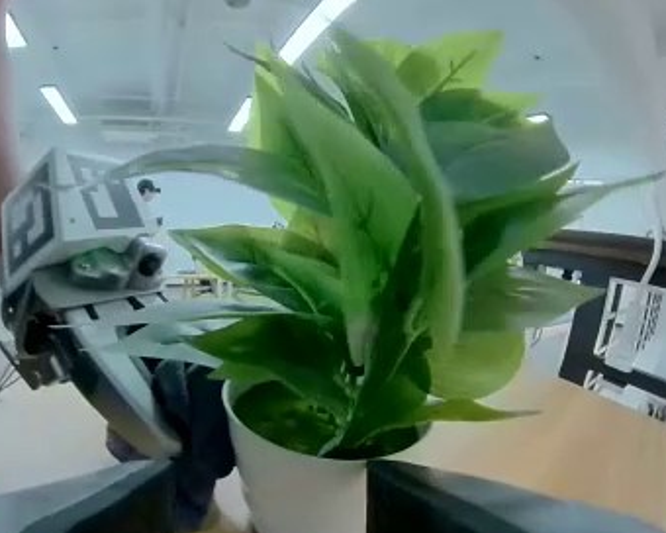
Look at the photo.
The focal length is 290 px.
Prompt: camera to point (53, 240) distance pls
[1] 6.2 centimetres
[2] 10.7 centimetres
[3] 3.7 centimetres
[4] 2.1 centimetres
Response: 2

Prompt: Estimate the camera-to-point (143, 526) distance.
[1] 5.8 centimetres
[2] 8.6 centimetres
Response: 1

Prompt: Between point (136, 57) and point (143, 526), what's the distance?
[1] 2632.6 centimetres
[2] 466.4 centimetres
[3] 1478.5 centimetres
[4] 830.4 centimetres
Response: 2

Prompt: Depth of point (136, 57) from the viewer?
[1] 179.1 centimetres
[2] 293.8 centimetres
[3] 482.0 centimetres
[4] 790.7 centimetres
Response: 2

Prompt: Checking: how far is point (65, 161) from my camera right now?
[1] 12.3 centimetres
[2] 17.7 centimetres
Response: 1

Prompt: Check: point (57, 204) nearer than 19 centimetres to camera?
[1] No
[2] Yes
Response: 2

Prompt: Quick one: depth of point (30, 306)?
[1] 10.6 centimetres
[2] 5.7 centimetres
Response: 1

